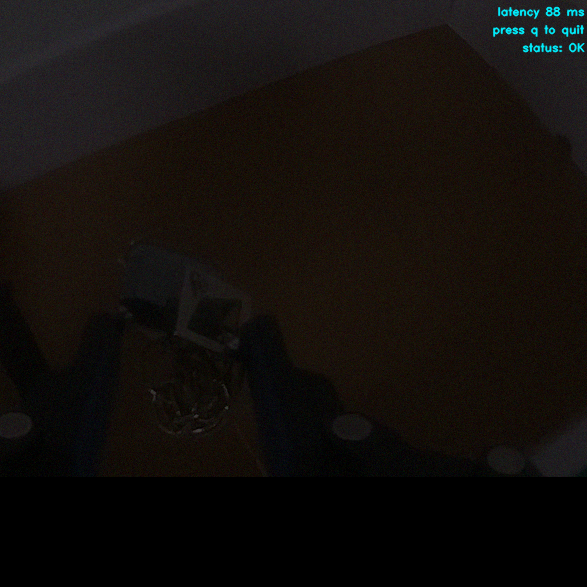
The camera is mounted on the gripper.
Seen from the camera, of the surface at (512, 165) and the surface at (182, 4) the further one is the surface at (512, 165).
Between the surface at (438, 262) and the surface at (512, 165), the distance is 9.3 cm.
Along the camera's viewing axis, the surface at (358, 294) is 29.2 cm out.
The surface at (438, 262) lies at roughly 29.9 cm from the camera.
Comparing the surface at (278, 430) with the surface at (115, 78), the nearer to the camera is the surface at (278, 430).
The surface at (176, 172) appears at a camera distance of 33.9 cm.
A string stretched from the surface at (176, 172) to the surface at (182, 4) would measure 11.2 cm.
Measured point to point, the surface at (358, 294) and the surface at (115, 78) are 20.1 cm apart.
